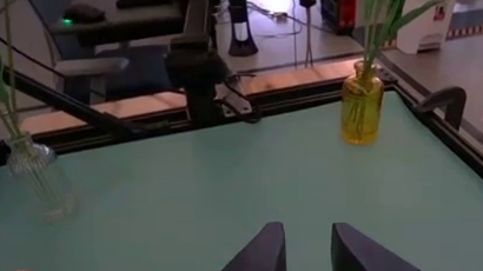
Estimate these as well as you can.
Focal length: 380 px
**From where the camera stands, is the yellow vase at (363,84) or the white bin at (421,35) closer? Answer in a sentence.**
The yellow vase is in front.

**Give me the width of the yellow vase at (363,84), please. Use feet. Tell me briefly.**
Maybe 0.2 feet.

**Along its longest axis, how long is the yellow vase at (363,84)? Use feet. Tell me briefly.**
Somewhere around 0.4 feet.

